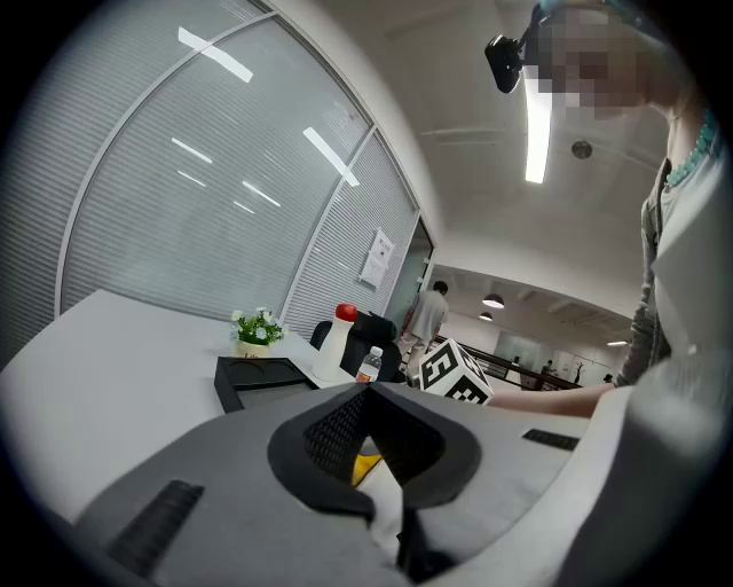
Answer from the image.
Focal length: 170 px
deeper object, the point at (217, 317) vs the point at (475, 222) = The point at (475, 222)
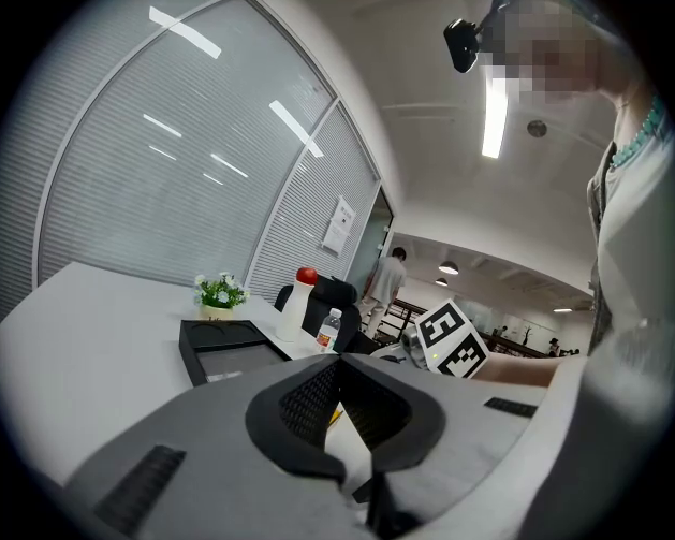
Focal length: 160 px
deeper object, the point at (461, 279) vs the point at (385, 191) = The point at (461, 279)
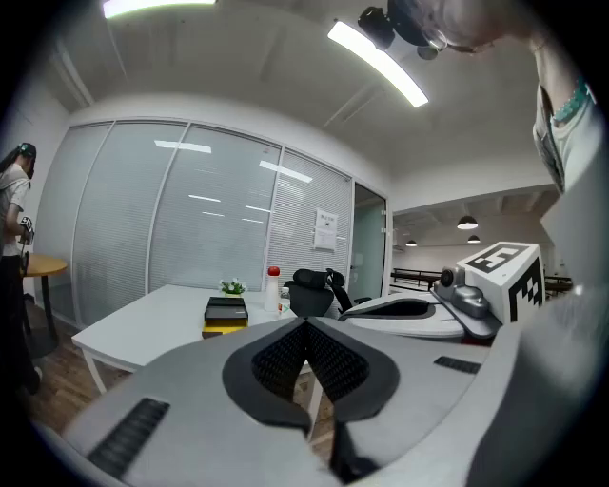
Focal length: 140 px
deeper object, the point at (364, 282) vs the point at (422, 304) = The point at (364, 282)
